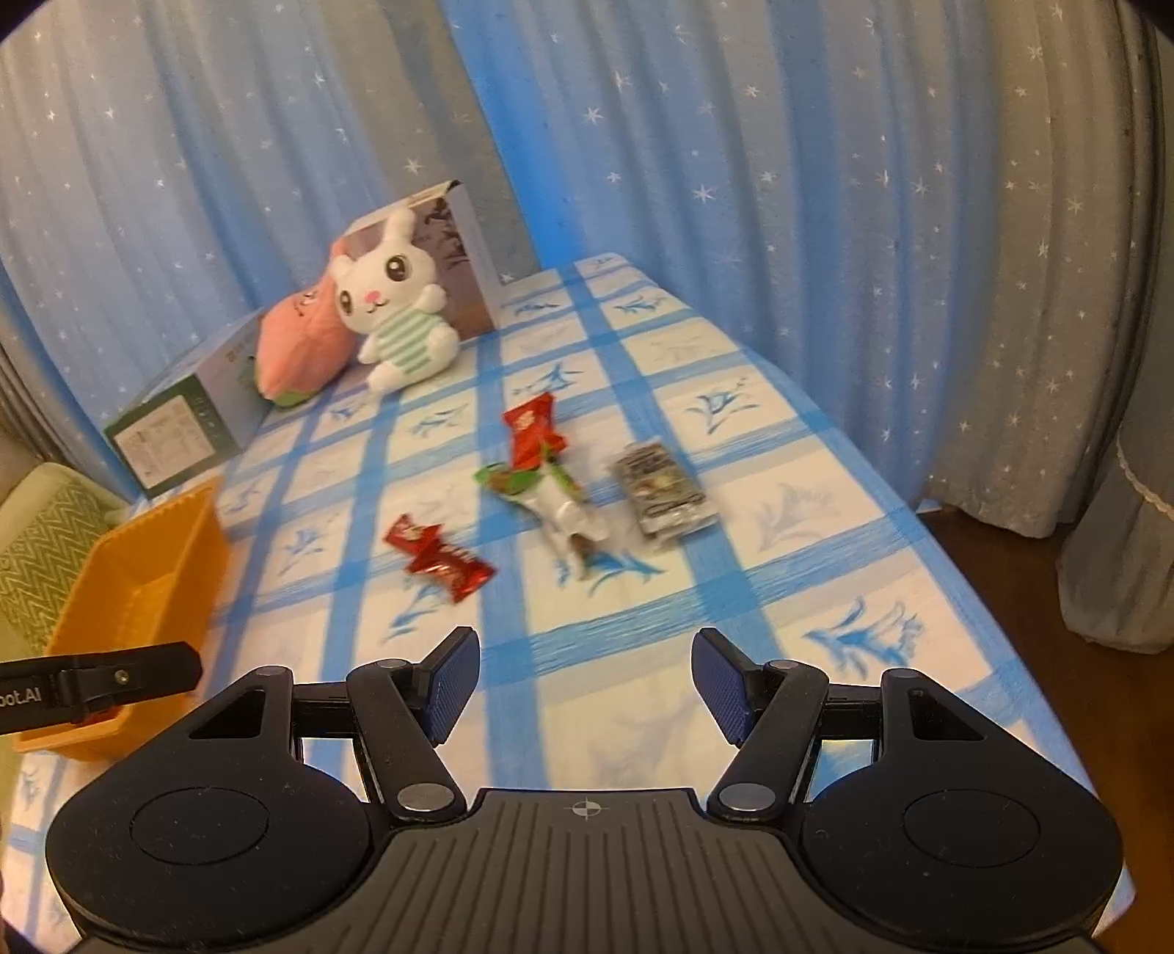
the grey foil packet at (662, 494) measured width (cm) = 4
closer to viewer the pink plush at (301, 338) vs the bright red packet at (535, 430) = bright red packet
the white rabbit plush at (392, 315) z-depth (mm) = 533
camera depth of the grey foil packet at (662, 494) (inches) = 13
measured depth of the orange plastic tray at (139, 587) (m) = 0.45
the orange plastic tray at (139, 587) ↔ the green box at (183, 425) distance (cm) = 23
